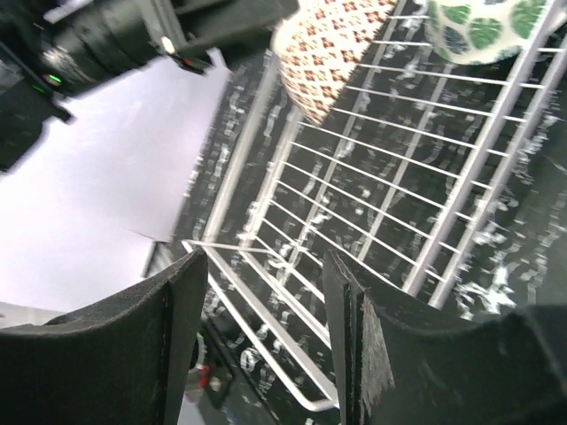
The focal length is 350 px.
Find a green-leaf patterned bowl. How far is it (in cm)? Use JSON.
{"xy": [469, 31], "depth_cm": 26.2}
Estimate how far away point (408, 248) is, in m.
0.348
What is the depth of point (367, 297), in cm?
8.9
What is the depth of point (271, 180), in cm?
53.0
